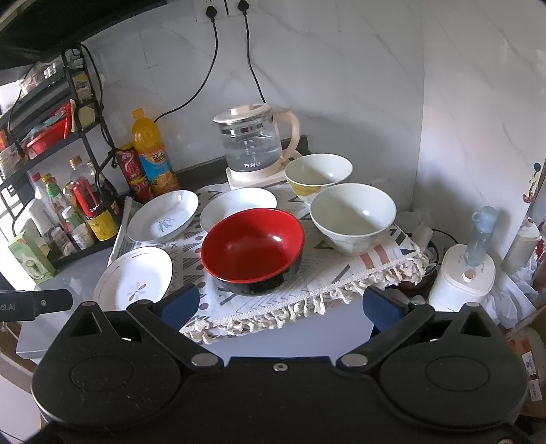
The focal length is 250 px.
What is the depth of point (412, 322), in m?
0.071
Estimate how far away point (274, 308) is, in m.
0.370
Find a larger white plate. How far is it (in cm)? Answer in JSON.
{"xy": [167, 214], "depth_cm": 62.0}
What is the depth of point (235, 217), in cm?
43.2
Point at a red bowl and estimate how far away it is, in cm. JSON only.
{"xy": [251, 247], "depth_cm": 45.1}
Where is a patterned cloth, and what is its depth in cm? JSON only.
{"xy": [328, 279], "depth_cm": 39.1}
